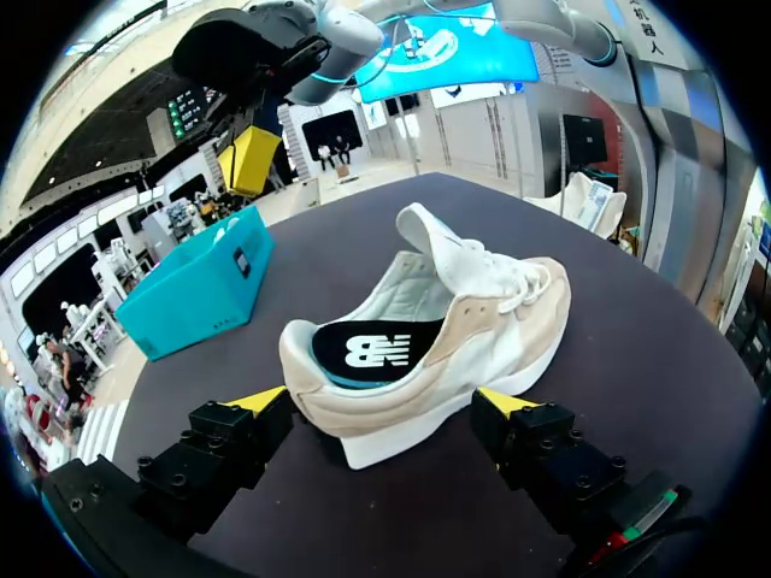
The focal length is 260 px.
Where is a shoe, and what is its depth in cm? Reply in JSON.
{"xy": [459, 318], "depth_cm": 13.6}
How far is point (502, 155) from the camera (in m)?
3.08
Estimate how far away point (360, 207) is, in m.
0.75
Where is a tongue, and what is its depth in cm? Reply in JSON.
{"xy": [459, 267], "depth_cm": 13.7}
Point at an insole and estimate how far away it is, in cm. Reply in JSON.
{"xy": [359, 354], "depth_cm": 16.0}
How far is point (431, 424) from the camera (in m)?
0.17
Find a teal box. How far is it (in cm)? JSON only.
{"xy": [199, 294], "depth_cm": 33.7}
